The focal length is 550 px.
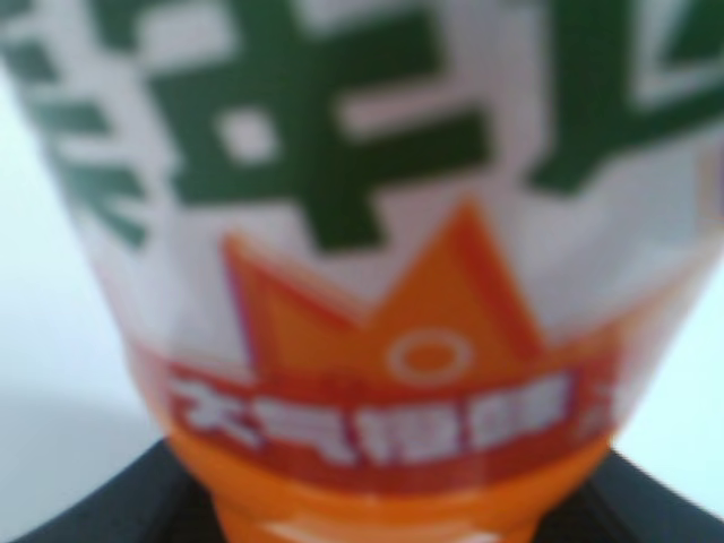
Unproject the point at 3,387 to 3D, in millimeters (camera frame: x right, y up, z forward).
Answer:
(-121, -46, 190)

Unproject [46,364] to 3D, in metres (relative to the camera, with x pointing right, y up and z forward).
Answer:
(-0.110, -0.039, 0.195)

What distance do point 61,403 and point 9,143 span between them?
0.153 metres

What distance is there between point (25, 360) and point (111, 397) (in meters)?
0.034

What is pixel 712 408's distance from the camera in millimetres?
192

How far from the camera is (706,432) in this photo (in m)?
0.188

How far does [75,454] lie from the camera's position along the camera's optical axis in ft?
0.582

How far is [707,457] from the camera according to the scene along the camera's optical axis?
0.182m

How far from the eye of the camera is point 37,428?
0.183 metres

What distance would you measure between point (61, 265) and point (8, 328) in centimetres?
3.3

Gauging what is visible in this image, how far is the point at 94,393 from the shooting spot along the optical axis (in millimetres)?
191

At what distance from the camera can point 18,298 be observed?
21.3 cm

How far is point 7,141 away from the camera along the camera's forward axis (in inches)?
10.87

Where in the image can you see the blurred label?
[363, 225]
